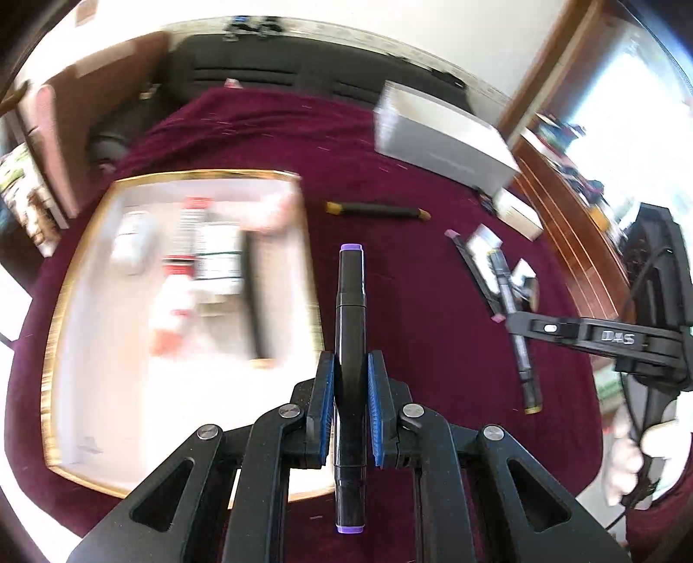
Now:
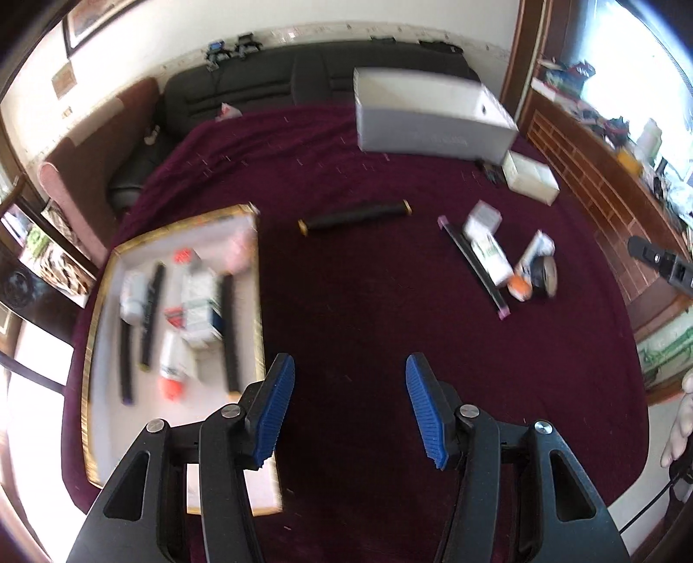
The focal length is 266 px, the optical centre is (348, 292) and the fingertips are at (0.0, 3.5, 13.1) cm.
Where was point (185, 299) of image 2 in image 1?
[199, 249]
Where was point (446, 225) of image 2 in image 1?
[454, 237]
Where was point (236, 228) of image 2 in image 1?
[272, 189]
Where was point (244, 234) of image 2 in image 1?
[282, 196]
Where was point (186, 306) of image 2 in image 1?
[200, 256]
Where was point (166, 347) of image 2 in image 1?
[170, 296]
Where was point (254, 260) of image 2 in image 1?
[297, 222]
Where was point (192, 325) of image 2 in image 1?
[207, 277]
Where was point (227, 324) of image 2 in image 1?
[252, 283]
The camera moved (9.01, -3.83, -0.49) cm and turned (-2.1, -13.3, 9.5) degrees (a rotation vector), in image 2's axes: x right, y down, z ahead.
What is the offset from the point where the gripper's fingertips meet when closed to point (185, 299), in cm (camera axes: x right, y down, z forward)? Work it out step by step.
In image 1: (199, 249)
Lens distortion: too large to triangulate
Depth by eye ≈ 23.7 cm
Right of the camera ≈ -16.8 cm
Down from the camera ≈ 0.7 cm
Offset = (right, down, depth) - fingertips = (-16.8, 0.7, 23.7) - (0.0, 3.5, 13.1) = (-16.8, -2.8, 10.6) cm
Between the fingers? no
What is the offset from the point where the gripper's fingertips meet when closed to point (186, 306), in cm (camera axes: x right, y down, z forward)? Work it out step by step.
In image 1: (200, 256)
Lens distortion: too large to triangulate
Depth by eye ≈ 23.3 cm
Right of the camera ≈ -16.4 cm
Down from the camera ≈ 1.4 cm
Offset = (right, down, depth) - fingertips = (-16.4, 1.4, 23.3) - (0.0, 3.5, 13.1) = (-16.4, -2.1, 10.2) cm
Between the fingers? no
